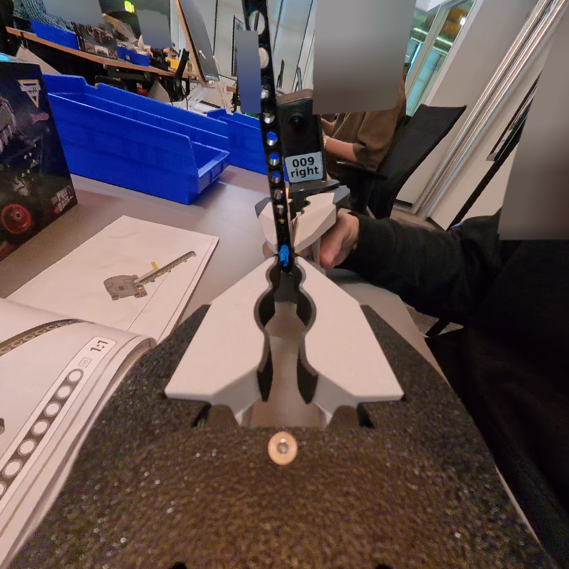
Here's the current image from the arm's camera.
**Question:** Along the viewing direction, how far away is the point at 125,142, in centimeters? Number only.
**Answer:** 33.1

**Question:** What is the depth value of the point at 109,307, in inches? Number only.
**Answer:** 8.1

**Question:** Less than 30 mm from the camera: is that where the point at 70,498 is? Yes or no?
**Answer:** no

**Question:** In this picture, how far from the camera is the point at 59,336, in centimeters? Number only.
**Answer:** 13.8

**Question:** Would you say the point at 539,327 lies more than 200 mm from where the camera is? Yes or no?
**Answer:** yes

